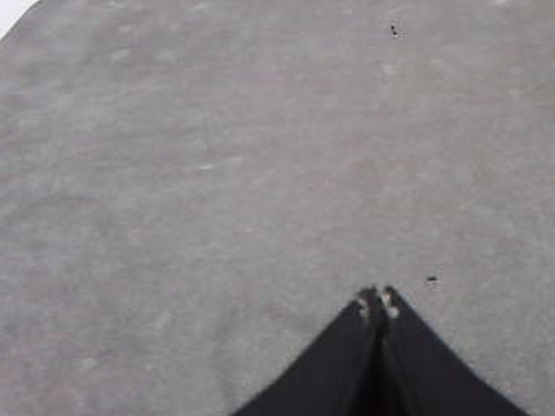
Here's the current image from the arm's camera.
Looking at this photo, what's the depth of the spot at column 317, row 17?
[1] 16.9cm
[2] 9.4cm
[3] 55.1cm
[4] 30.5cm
3

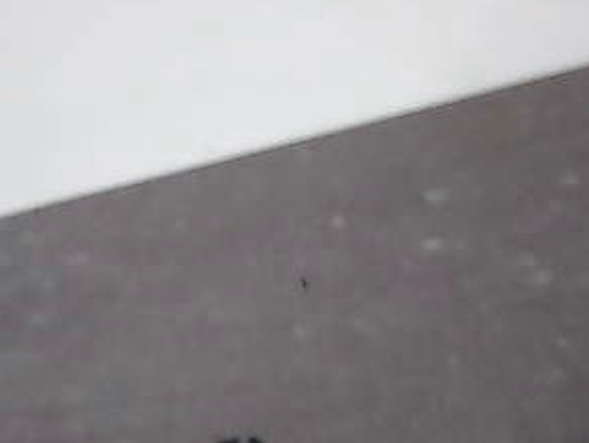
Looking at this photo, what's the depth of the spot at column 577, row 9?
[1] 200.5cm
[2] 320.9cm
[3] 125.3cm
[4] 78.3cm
4

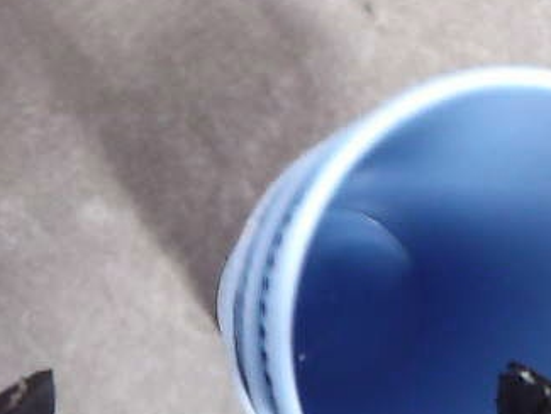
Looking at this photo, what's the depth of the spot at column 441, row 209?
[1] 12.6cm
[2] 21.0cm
2

